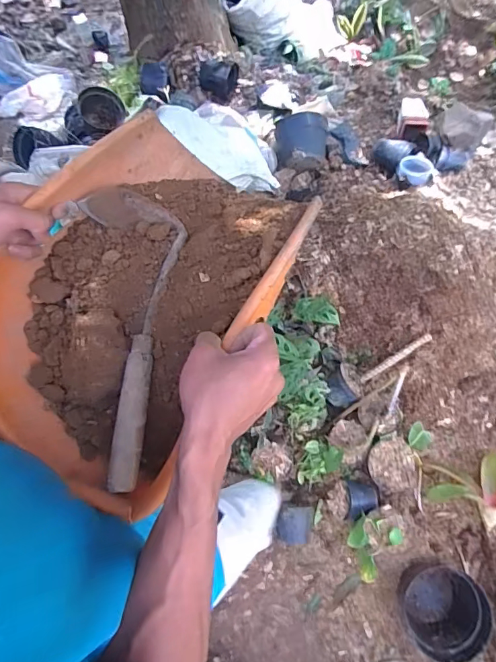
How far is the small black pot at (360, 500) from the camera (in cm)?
128.4
